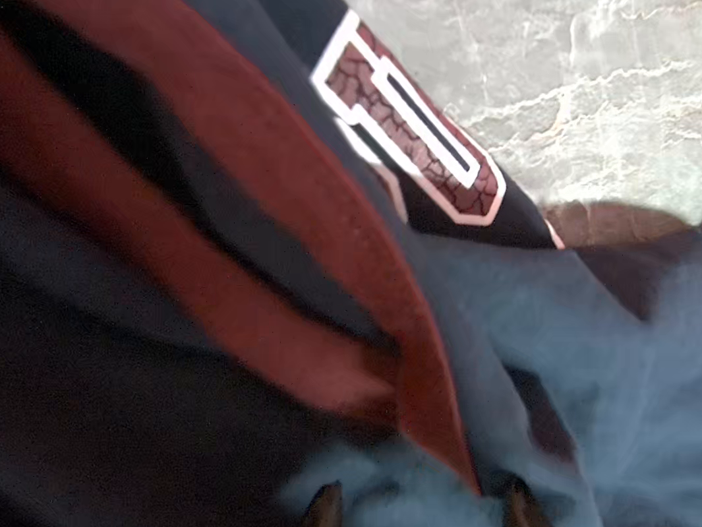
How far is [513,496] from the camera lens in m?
0.084

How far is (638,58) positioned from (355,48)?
102 mm

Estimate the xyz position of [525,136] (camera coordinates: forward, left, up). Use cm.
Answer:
(12.6, -5.2, 3.6)

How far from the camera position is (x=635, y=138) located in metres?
0.139

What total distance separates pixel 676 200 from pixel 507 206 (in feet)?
0.277

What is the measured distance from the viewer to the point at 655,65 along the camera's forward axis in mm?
137

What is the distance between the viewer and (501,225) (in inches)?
4.66

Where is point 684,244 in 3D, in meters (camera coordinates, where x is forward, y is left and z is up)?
(0.138, -0.117, 0.006)

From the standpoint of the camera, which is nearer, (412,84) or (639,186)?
(412,84)

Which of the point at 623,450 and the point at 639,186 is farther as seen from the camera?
the point at 639,186

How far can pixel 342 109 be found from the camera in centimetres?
10.4

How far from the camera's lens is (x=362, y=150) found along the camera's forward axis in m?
0.107

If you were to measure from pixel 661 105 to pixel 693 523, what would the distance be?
0.131 m

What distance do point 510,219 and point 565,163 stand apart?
32mm

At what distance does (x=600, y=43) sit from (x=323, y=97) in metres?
0.094

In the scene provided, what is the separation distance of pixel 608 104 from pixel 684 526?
0.129 meters

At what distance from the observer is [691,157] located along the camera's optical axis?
0.148 m

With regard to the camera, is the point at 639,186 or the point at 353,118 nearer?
the point at 353,118

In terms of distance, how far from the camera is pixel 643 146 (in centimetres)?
14.0

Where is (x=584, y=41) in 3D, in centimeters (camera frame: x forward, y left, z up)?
(12.7, -7.3, 6.5)

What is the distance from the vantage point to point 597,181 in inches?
5.37
